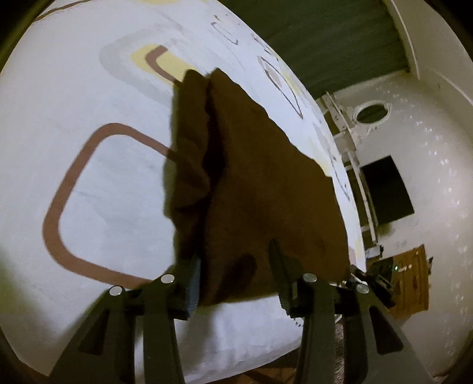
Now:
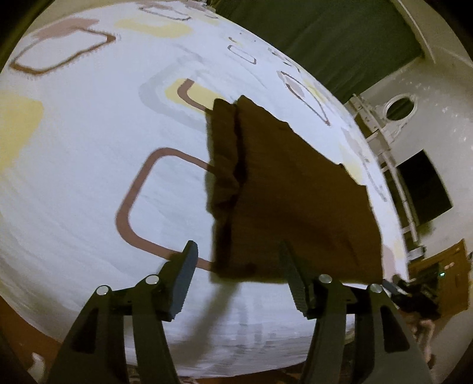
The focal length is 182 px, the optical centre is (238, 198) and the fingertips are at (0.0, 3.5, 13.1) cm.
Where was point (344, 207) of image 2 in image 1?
[315, 205]
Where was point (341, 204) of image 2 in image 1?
[312, 202]
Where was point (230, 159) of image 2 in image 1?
[198, 144]
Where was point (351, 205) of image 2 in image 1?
[323, 204]
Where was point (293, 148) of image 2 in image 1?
[270, 136]
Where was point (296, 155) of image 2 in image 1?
[270, 144]
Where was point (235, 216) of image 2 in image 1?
[209, 221]
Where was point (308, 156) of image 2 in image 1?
[284, 148]
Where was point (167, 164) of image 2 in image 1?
[115, 146]
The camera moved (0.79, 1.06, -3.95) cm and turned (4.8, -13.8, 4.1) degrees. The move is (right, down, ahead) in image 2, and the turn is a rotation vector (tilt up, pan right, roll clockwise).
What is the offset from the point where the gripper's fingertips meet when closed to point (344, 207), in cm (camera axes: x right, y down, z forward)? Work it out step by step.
Match in image 1: (315, 205)
Lens distortion: too large to triangulate
Depth: about 26.8 cm
Right of the camera: about 17.8 cm
Down from the camera: about 1.6 cm
From the fingertips = (right, down, depth) - fingertips = (17.8, 1.6, 26.8) - (0.0, 3.5, 13.1) = (17.8, -1.9, 13.7) cm
Would closing now pinch that exact spot? no
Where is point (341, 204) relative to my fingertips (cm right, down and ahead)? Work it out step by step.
Match in image 1: (312, 202)
Lens distortion: too large to triangulate
Depth: about 26.4 cm
Right of the camera: about 16.8 cm
Down from the camera: about 1.0 cm
From the fingertips = (right, down, depth) - fingertips = (16.8, 1.0, 26.4) - (0.0, 3.5, 13.1) = (16.8, -2.5, 13.3) cm
Would closing now pinch that exact spot? no
